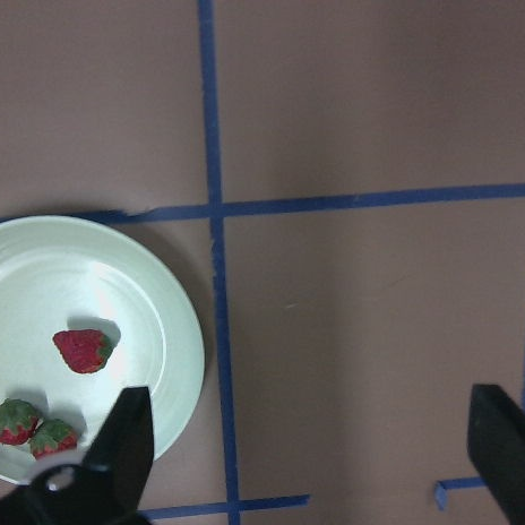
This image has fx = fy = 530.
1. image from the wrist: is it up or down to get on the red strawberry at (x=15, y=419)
Down.
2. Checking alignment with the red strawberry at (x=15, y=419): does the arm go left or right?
Left.
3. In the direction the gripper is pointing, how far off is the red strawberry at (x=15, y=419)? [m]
Approx. 0.184 m.
